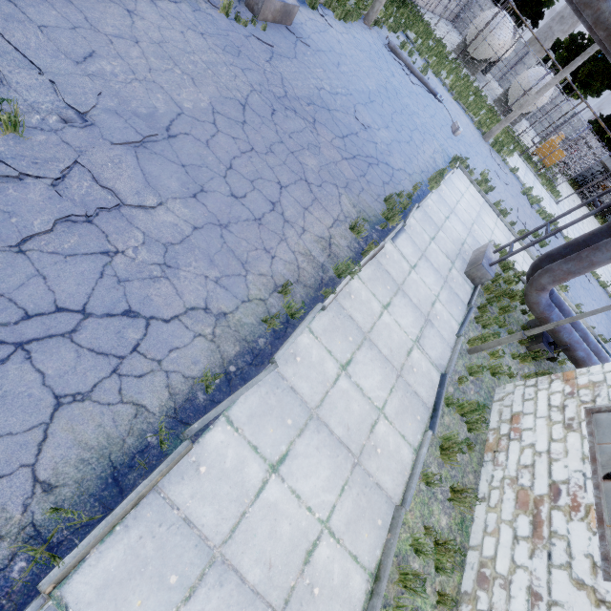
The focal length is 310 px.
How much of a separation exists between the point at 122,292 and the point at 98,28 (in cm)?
523

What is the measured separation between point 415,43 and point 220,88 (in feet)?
66.5

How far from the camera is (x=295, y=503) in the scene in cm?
392

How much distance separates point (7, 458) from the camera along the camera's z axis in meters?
2.72

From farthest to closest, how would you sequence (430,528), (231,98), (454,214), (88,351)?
(454,214), (231,98), (430,528), (88,351)

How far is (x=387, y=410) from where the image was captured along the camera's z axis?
214 inches

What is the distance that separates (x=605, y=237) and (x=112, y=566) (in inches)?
467

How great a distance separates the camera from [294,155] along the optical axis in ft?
23.5

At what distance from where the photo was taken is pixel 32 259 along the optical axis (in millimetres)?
3453

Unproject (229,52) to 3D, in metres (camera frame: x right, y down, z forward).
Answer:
(-1.85, -6.15, 7.44)

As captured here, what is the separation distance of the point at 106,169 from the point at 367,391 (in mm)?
5318

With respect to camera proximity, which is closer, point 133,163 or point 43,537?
point 43,537

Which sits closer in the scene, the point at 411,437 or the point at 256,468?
the point at 256,468

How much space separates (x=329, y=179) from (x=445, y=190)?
6466 mm

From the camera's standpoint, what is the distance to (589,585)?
3812mm

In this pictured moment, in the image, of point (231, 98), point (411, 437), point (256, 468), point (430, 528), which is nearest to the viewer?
point (256, 468)

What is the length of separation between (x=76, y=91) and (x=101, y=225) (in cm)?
240

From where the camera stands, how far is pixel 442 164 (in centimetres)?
1284

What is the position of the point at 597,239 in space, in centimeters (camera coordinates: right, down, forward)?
(787, -179, 824)

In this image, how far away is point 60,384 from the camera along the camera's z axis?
10.3 feet

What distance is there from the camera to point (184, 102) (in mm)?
5859

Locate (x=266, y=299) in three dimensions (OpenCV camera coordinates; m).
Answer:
(-0.63, -0.10, 5.00)

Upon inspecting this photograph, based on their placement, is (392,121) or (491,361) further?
(392,121)
